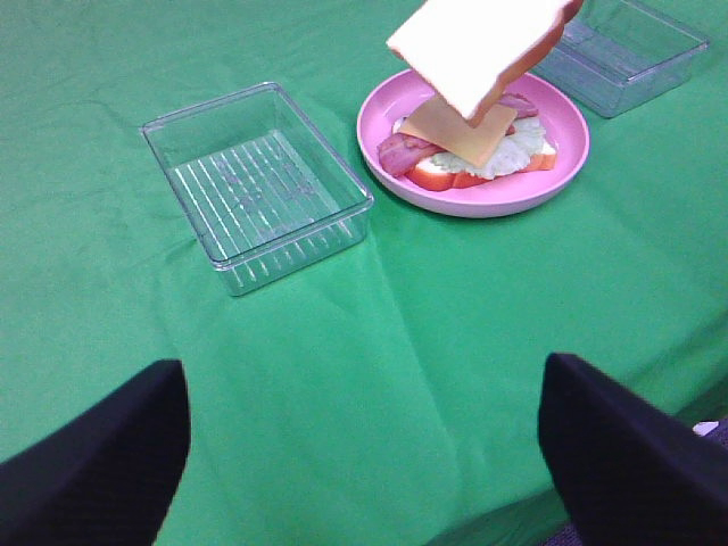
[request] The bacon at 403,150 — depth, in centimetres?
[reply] I'd estimate 50.8 cm.
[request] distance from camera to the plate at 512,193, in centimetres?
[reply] 49.8 cm.
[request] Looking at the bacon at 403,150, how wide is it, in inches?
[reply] Around 1.7 in, I'd say.
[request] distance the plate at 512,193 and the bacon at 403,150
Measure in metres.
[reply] It comes to 0.105 m.
